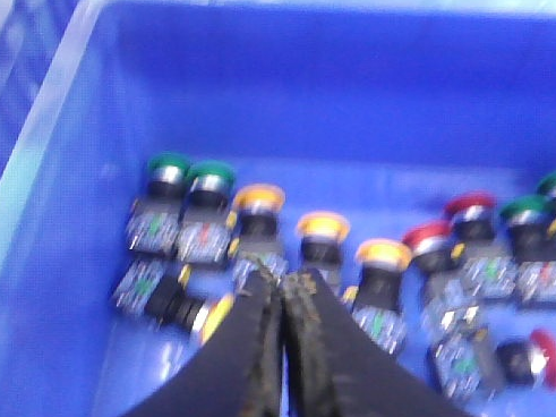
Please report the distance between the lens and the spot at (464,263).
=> 15.3 in
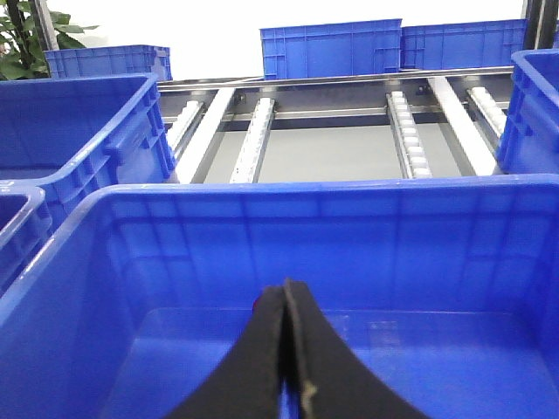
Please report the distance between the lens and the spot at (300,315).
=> 3.7 in
